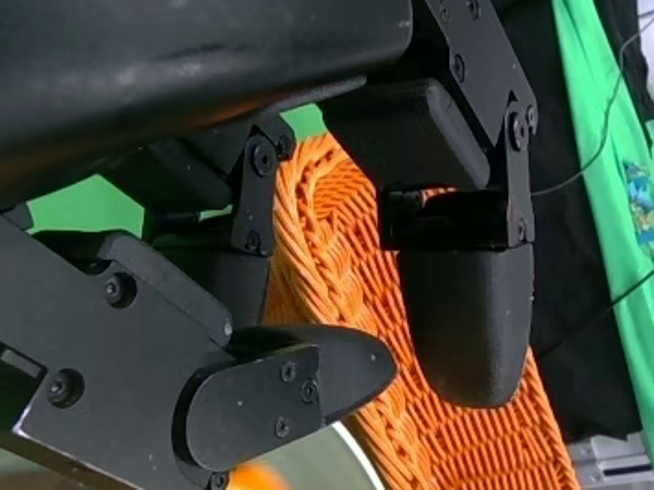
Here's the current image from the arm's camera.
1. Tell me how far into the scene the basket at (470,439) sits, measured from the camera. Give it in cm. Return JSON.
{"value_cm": 43.3}
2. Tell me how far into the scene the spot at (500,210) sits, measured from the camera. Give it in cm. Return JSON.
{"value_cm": 14.1}
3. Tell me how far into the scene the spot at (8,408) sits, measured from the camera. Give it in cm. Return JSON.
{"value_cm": 8.3}
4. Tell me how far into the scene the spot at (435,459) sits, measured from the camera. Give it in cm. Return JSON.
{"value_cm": 43.5}
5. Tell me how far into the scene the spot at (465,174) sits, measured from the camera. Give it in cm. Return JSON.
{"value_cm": 13.2}
